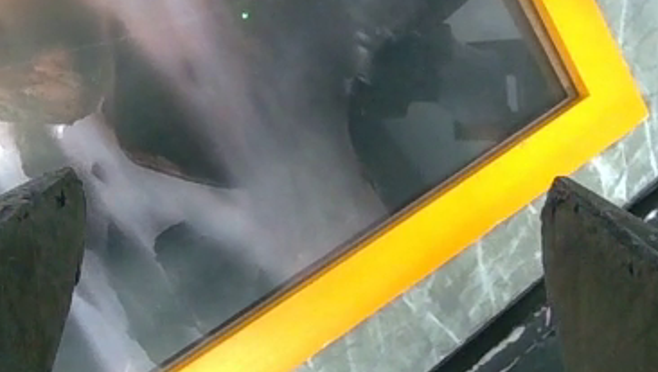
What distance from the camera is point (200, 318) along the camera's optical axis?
0.837ft

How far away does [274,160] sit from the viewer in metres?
0.259

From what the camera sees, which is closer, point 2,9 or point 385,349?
point 2,9

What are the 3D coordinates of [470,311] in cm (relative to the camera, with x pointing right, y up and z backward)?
(5.3, -4.6, -29.5)

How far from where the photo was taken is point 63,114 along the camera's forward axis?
0.782ft

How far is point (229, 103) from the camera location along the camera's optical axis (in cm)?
25.4

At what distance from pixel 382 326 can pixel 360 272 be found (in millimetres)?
31

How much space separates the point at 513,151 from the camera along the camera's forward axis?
0.927 ft

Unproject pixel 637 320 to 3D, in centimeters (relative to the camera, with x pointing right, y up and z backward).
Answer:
(3.9, -1.7, -10.1)

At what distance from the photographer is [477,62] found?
11.16 inches

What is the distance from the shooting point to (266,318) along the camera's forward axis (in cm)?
25.6

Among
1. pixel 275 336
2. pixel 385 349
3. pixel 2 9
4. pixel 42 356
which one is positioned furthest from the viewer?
pixel 385 349

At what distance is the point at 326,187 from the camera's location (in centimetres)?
26.5

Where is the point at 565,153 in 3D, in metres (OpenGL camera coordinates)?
(0.088, 0.012, -0.288)

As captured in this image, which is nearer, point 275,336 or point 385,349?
point 275,336

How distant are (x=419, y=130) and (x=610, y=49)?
0.084m

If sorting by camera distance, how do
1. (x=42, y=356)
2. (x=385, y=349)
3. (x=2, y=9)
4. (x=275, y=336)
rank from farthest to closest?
(x=385, y=349) → (x=275, y=336) → (x=2, y=9) → (x=42, y=356)

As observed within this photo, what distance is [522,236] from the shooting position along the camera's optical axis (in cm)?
30.0

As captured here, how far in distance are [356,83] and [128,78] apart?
7.7 cm

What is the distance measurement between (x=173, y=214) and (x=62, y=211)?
112mm

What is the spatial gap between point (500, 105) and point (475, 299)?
2.88 inches

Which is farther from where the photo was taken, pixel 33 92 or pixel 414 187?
pixel 414 187
